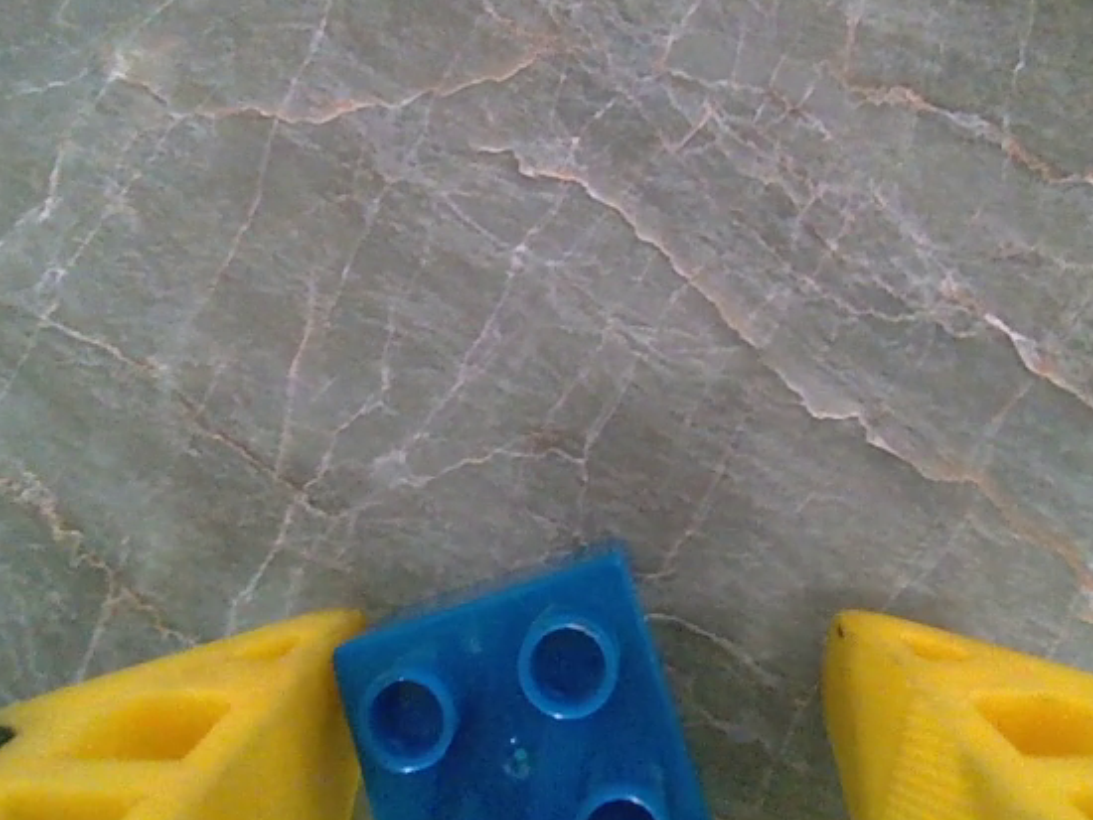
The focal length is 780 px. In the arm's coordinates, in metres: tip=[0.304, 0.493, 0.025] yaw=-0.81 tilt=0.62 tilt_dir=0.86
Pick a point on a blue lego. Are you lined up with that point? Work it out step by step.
Blue lego: at (519, 719)
Going straight down, the gripper lands at: (599, 646)
Gap right in the picture: about -0.006 m
Gap up in the picture: about -0.004 m
Picture right, in the arm's axes = (cos(yaw), sin(yaw)) = (cos(-0.81), sin(-0.81)) = (0.689, -0.724)
Picture up, in the arm's axes = (-sin(yaw), cos(yaw)) = (0.724, 0.689)
Move = gap right * picture right + gap up * picture up = -0.006 * (0.689, -0.724) + (-0.004) * (0.724, 0.689) = (-0.007, 0.002) m
Goal = tip + move = (0.304, 0.493) + (-0.007, 0.002) = (0.297, 0.495) m
Length of the move = sqrt((-0.007)^2 + 0.002^2) = 0.007 m
Lined up (within 0.02 m)? 0.007 < 0.02, so yes
